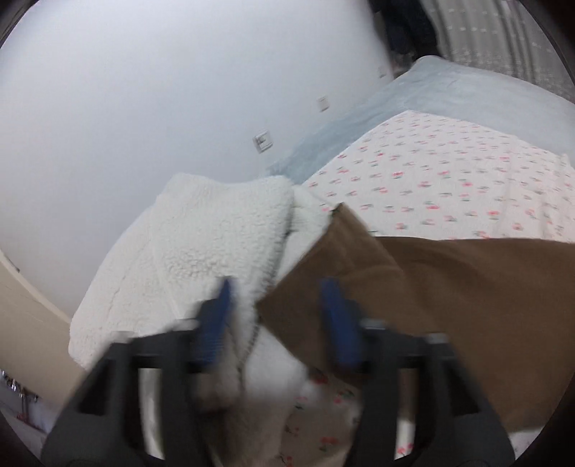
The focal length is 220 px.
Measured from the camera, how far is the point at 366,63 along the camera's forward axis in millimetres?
1196

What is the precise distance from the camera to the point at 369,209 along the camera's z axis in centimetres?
22.1

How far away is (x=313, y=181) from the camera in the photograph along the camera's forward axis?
29.9cm

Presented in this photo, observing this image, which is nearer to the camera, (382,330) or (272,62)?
(382,330)

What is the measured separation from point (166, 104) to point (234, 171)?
44.2 cm

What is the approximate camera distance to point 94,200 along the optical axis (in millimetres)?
674

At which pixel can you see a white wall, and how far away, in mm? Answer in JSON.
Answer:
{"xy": [143, 107], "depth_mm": 674}

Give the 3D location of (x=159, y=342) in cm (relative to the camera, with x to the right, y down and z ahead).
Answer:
(-4.3, 4.1, 6.3)

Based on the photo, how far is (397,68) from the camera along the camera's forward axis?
4.259 ft

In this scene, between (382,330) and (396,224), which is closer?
(382,330)

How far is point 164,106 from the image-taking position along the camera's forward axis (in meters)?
0.720

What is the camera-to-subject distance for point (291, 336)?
0.107m

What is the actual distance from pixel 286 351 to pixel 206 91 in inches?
39.31

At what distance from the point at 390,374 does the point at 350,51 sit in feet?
5.561

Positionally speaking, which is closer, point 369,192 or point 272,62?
point 369,192

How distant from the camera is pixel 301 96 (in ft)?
3.393

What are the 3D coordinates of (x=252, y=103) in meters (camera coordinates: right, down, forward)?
(-0.124, -0.582, 0.917)

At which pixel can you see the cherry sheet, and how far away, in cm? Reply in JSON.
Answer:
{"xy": [431, 179], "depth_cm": 21.0}

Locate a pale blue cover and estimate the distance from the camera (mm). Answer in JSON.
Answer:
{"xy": [413, 93], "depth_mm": 412}

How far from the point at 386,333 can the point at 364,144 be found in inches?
12.57
